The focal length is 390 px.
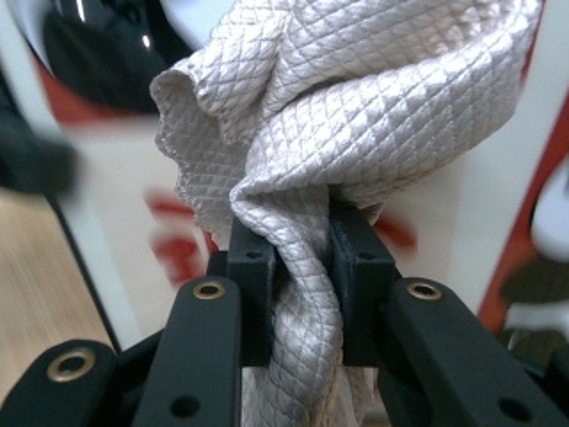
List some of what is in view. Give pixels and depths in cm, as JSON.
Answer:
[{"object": "cloth", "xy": [342, 107], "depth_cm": 7.5}]

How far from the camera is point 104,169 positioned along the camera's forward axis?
4.97 inches

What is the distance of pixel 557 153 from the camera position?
0.12 metres

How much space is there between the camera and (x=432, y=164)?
0.08 meters

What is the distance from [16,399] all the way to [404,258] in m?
0.12

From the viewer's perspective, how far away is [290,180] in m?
0.08

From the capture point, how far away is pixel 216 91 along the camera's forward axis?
0.08 m

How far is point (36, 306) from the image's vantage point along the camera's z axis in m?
0.25

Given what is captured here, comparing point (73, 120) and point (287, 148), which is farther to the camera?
point (73, 120)

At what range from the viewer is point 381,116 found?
0.07 m

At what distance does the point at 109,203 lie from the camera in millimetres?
132

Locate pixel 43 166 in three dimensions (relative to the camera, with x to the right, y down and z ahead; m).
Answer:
(-0.078, -0.015, 0.119)

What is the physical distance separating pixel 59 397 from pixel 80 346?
0.43 inches

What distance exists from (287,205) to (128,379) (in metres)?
0.05

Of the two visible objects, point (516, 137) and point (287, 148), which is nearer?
point (287, 148)

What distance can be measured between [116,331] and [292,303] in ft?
0.36

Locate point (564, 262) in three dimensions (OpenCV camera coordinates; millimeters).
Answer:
(99, 17, 144)
